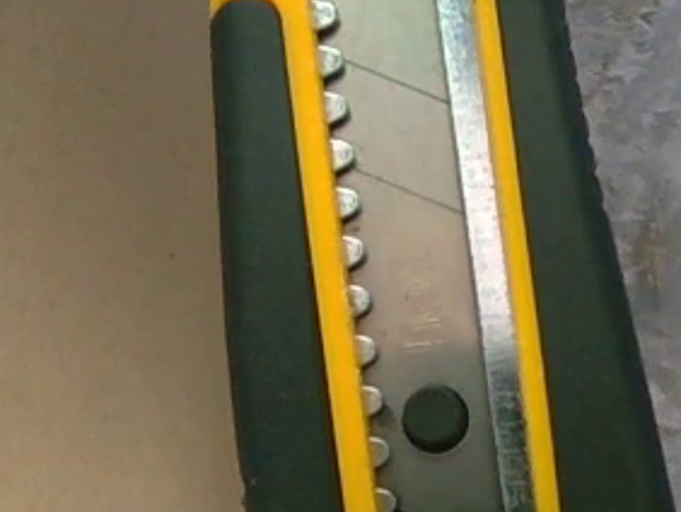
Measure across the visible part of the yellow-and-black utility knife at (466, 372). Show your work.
True size ≈ 3.3 cm
Opposite edges: (234, 383), (639, 364)
Size in pixels = sqrt((639 - 234)^2 + (383 - 364)^2) = 405 px
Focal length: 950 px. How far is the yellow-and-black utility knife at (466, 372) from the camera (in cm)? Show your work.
Depth = focal length * true size / size in pixels = 950 * 3.3 / 405 = 7.7 cm
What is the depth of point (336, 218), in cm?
7.8
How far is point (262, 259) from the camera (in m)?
0.077
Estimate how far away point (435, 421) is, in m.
0.078
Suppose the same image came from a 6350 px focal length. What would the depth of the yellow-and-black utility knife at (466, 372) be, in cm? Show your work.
Depth = focal length * true size / size in pixels = 6350 * 3.3 / 405 = 51.7 cm
